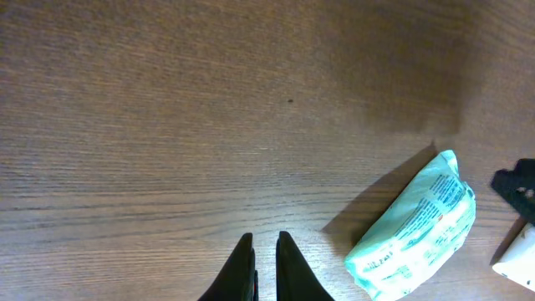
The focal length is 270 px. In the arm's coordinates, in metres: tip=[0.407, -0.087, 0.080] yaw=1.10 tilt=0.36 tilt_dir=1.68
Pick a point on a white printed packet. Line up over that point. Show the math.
White printed packet: at (415, 237)
Spot straight below the gripper: (225, 167)
Error right in the image ≈ 0.144 m
Error up in the image ≈ -0.063 m
Image right, in the arm's axes = (cos(yaw), sin(yaw)) = (cos(1.10), sin(1.10)) = (0.454, 0.891)
Image up, in the arm's axes = (-sin(yaw), cos(yaw)) = (-0.891, 0.454)
Move = error right × image right + error up × image up = 0.144 × (0.454, 0.891) + (-0.063) × (-0.891, 0.454) = (0.122, 0.100) m
New position = tip + move = (0.407, -0.087) + (0.122, 0.100) = (0.529, 0.013) m
Length of the move = √(0.122² + 0.100²) = 0.158 m
Lined up already (within 0.02 m)? 0.158 ≥ 0.02, so no
